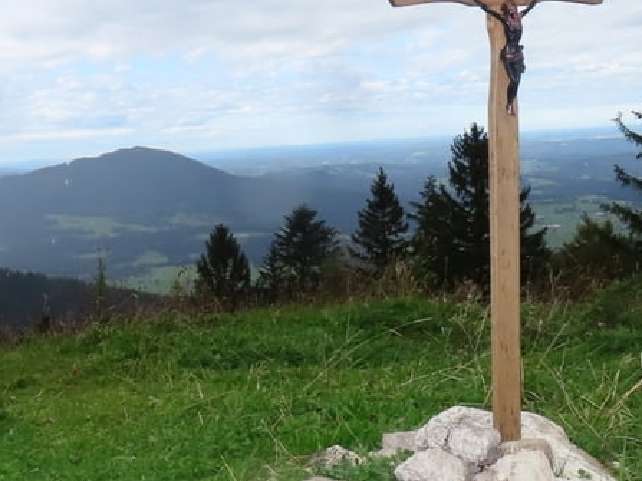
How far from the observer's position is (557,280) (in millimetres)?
11729

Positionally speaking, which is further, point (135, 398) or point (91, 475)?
point (135, 398)

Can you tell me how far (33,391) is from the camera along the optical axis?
7.16 meters

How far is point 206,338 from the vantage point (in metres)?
8.22

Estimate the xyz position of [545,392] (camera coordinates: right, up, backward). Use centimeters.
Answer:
(152, -105, -569)

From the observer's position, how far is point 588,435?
186 inches

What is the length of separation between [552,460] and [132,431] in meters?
2.91

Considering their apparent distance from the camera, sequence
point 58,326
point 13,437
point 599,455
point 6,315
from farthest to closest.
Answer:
point 6,315, point 58,326, point 13,437, point 599,455

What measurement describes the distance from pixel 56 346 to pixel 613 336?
5749 mm

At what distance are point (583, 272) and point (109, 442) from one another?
33.7 ft

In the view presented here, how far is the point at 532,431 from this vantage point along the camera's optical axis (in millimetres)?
4462

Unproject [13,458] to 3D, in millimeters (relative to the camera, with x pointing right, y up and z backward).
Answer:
(-2048, -1454, -5246)

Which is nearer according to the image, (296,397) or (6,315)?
(296,397)

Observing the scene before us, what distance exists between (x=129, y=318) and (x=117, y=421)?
389 cm

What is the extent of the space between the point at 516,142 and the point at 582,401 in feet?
6.37

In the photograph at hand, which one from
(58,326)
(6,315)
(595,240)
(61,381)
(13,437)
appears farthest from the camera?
(595,240)

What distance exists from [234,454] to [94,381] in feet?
9.33

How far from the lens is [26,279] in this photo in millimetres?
37506

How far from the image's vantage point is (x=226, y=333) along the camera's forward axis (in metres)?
8.30

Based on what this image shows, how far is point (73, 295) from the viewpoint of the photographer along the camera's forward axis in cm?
1171

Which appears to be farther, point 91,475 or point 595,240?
point 595,240

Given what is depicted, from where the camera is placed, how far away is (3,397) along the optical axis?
685cm

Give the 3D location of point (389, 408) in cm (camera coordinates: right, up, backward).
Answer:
(44, -110, -533)
